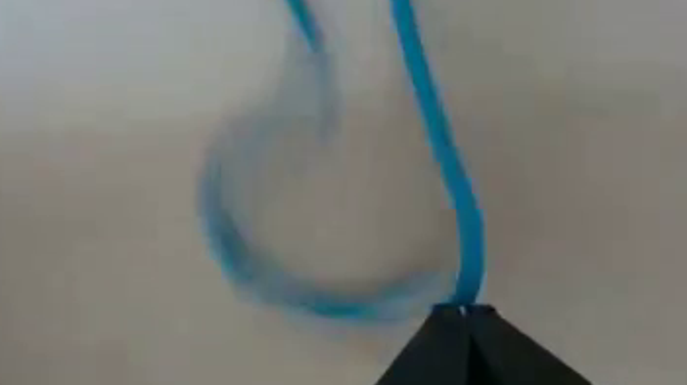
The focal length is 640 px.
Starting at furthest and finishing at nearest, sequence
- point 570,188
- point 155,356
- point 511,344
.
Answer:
point 155,356 > point 570,188 > point 511,344

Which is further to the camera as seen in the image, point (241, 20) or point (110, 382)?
point (110, 382)

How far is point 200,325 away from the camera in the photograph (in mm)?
130

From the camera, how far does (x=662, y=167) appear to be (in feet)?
0.347

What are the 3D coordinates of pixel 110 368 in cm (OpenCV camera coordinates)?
(-5.0, 3.8, 13.7)

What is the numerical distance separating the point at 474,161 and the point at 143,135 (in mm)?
61

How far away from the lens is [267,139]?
117mm

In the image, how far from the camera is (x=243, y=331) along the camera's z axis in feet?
0.423

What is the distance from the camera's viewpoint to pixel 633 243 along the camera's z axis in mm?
110

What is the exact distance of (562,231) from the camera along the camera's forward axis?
0.112 meters

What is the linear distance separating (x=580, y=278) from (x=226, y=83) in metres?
0.073

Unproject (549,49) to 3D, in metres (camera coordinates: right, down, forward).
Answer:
(0.034, -0.024, 0.104)

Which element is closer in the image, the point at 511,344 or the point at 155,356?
the point at 511,344

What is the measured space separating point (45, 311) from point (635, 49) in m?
0.125

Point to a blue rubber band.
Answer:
(417, 81)

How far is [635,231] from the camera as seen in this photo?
11.0cm

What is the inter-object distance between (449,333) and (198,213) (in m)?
0.056

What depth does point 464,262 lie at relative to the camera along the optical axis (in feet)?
0.383
